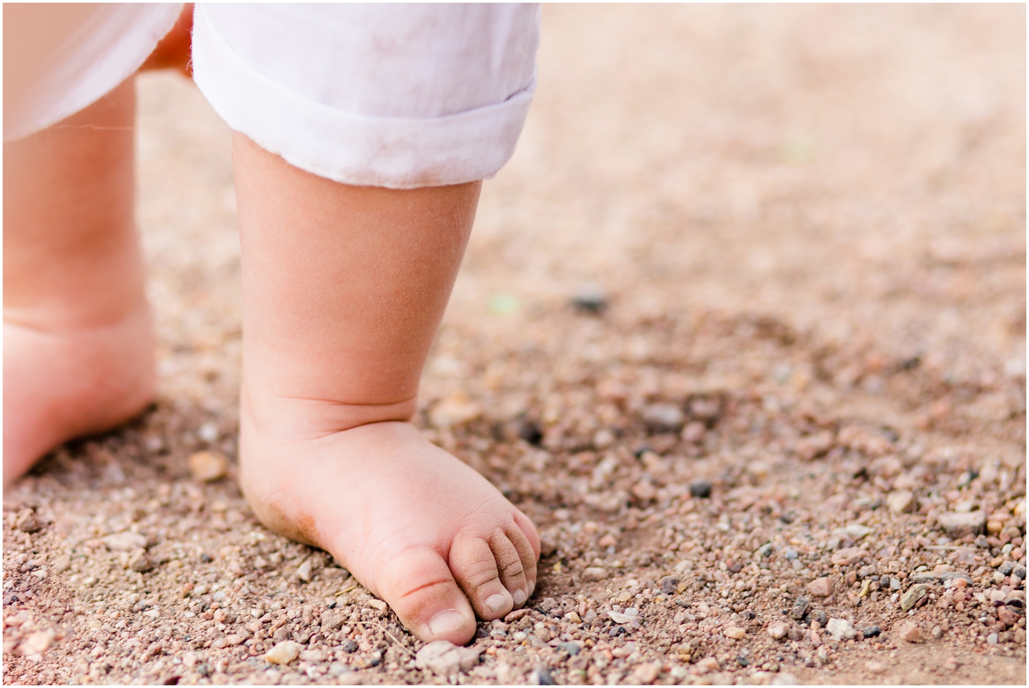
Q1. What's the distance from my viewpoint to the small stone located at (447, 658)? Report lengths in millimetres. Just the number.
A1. 419

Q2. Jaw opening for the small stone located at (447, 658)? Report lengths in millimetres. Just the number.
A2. 11

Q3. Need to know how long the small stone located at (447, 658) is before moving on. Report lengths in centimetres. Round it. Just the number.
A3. 2

